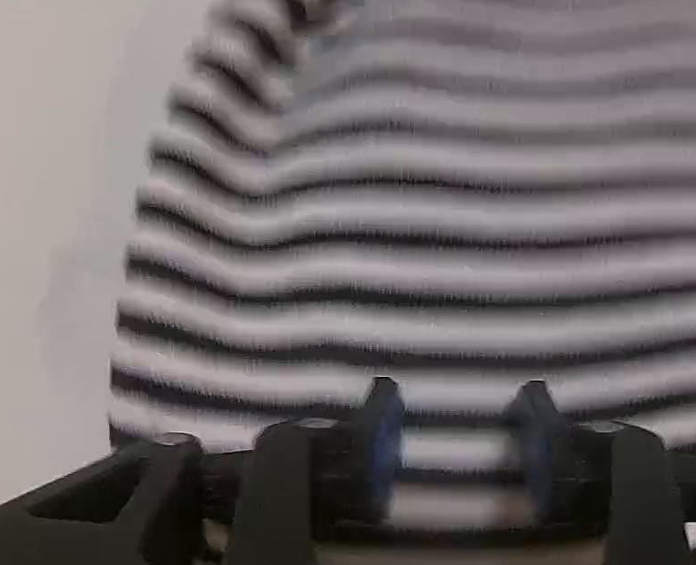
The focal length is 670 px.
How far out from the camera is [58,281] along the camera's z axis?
19.7 cm

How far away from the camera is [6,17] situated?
0.235 meters

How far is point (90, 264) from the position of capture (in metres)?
0.199

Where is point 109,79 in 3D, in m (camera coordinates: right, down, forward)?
(-0.087, -0.069, 0.224)

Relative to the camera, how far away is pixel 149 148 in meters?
0.213

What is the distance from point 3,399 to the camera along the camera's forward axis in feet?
0.605

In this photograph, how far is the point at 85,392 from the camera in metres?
0.185

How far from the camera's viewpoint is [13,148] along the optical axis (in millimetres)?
214

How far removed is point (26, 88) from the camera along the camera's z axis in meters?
0.223

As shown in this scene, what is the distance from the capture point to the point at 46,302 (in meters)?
0.195
